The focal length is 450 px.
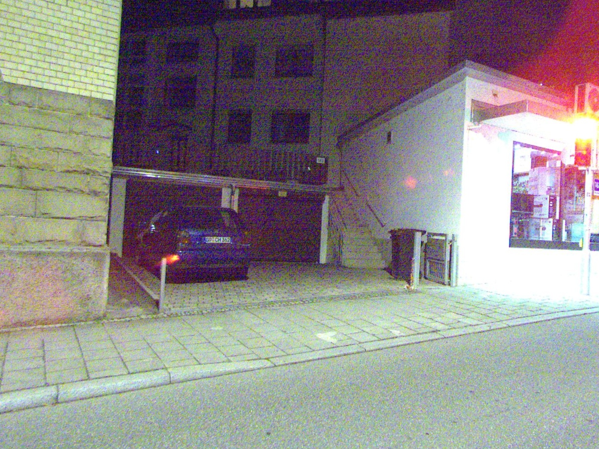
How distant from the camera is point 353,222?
1365cm

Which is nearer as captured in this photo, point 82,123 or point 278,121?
point 82,123

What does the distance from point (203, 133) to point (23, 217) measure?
46.6 ft

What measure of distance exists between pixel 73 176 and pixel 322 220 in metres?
9.05

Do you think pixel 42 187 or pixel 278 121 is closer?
pixel 42 187

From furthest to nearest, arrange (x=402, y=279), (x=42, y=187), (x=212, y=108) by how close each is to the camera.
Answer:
(x=212, y=108) → (x=402, y=279) → (x=42, y=187)

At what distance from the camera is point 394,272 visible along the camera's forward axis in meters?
9.99

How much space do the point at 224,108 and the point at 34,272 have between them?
1487 centimetres

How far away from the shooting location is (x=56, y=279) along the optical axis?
17.8ft

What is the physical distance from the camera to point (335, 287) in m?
8.06

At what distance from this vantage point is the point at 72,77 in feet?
18.0

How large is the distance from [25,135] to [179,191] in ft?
23.7

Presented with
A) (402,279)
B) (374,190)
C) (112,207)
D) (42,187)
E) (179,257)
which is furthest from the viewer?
(374,190)

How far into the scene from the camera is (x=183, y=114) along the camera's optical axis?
1926 centimetres

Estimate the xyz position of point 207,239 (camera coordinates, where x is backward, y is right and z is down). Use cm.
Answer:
(-813, -165, 25)

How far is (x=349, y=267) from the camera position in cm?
1101

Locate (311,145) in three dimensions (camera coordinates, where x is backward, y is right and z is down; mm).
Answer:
(-18129, 495, -3088)

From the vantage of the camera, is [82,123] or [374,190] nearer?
[82,123]

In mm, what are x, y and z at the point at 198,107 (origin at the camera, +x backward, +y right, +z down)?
(-19090, -4287, -4802)

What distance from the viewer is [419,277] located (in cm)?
926

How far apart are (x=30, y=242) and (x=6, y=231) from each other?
10.7 inches

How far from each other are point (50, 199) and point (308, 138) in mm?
13479

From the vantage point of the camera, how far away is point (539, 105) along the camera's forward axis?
812 cm
